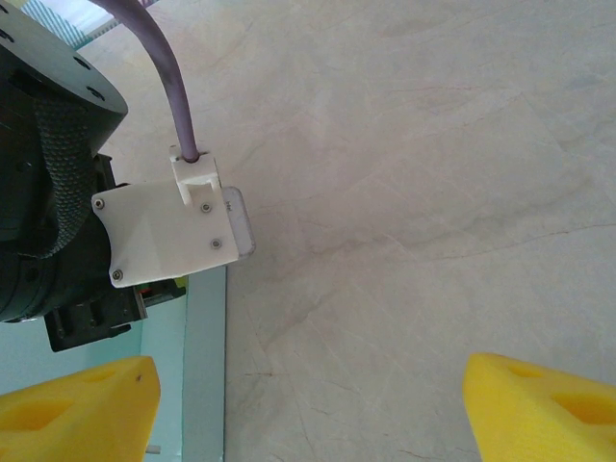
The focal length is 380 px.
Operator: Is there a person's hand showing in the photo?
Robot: No, there is no hand in view.
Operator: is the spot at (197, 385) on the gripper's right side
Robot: No
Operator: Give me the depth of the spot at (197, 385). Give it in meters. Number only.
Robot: 0.262
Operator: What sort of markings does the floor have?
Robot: It has a marble-like pattern with faint veins and thin, crack-like lines.
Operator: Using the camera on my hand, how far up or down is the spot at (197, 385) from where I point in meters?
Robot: down 0.139
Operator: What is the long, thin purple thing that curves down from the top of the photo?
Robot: A cable
